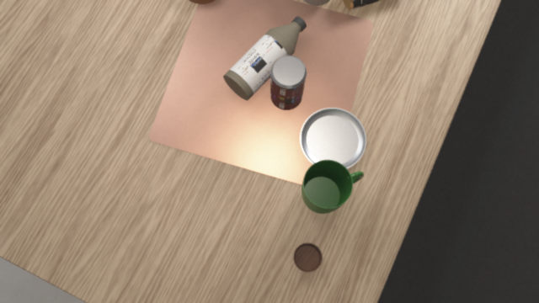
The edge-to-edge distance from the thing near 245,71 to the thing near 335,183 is 0.19 meters.
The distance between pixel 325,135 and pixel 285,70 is 0.17 meters.
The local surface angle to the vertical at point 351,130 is 89°.
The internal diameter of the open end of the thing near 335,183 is 0.08 meters.
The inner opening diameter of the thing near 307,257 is 0.05 meters.
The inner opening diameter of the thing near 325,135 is 0.13 meters.
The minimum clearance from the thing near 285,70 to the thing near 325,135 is 0.03 meters.
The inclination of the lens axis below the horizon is 75°.
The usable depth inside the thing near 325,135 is 0.01 meters.
